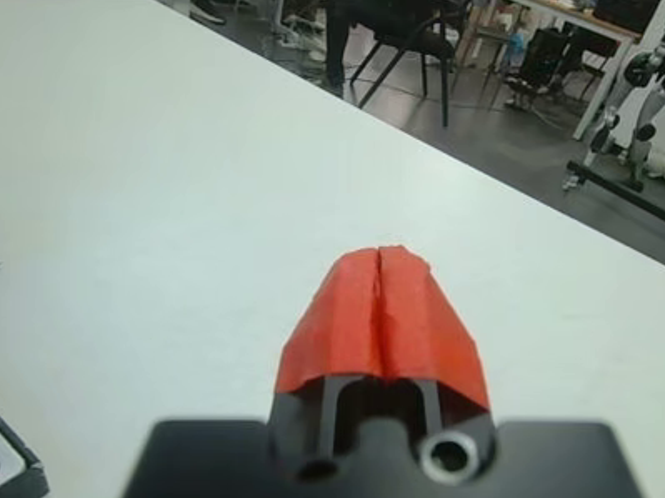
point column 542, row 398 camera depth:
31 centimetres
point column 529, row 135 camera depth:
365 centimetres
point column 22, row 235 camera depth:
35 centimetres
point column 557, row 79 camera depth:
473 centimetres
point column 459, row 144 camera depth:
316 centimetres
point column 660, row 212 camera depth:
278 centimetres
